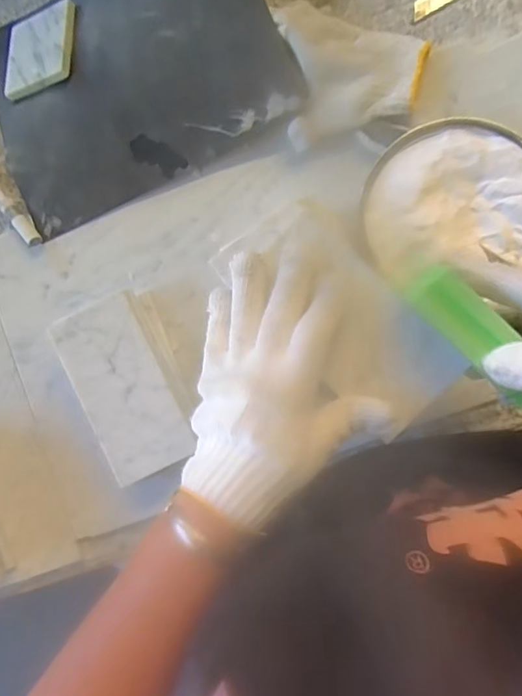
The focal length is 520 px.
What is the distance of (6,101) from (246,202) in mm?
253

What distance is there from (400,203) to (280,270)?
0.132 metres

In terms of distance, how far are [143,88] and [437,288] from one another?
1.048 feet

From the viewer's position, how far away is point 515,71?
44.7 centimetres

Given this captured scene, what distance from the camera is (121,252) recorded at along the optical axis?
1.608ft

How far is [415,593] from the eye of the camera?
197mm

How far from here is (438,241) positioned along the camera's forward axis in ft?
1.328

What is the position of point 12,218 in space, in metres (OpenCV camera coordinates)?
(-0.234, -0.123, 0.490)

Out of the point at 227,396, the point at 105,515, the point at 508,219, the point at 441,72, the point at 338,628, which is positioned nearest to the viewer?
the point at 338,628

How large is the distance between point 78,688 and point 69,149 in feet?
1.373

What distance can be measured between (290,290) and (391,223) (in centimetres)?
12.3

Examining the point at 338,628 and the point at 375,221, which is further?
the point at 375,221

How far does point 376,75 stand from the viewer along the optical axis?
436mm

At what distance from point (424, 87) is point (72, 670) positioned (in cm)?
50.8

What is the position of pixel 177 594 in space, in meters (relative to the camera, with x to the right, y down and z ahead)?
(-0.050, 0.147, 0.311)

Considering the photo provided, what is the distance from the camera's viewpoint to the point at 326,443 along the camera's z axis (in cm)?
32.8

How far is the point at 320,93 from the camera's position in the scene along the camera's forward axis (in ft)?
1.444

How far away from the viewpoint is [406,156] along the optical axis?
414mm

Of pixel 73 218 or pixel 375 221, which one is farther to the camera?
pixel 73 218

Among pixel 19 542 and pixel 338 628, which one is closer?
pixel 338 628

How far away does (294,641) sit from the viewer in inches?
6.91

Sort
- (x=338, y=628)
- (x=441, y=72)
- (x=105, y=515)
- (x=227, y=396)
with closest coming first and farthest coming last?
(x=338, y=628)
(x=227, y=396)
(x=441, y=72)
(x=105, y=515)

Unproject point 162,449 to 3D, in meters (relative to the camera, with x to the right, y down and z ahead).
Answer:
(-0.083, 0.085, 0.439)
